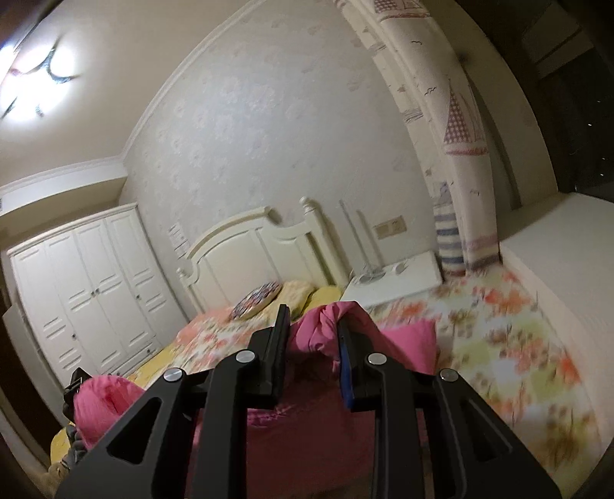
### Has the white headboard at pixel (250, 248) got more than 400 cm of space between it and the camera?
No

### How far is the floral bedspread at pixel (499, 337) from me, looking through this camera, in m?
Approximately 0.295 m

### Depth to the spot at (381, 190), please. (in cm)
Approximately 121.4 cm

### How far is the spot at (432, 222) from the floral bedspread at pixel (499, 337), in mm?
Approximately 973 mm

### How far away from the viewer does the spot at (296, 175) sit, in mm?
Approximately 1379 mm

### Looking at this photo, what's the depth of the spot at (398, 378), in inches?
Approximately 2.7 in

